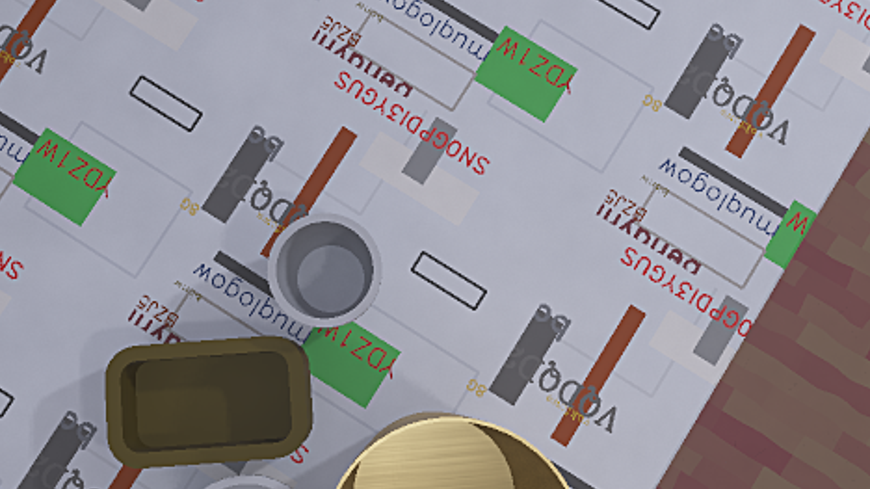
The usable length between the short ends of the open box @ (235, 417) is 7.7 centimeters.
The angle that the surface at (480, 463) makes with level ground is 0°.
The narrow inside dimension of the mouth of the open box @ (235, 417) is 4.1 centimeters.
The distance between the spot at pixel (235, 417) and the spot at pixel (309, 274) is 7.8 centimeters.
